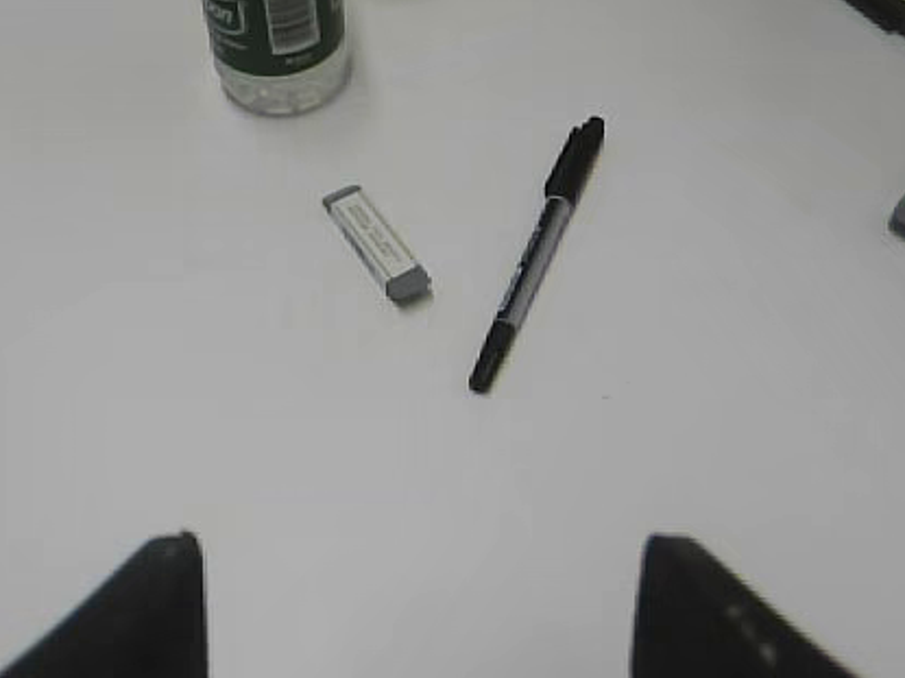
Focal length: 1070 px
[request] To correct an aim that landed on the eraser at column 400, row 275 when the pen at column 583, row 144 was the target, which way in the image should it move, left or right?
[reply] right
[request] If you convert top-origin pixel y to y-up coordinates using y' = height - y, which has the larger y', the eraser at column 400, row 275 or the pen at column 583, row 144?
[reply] the pen
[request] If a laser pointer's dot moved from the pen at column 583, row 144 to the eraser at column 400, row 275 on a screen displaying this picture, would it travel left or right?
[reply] left
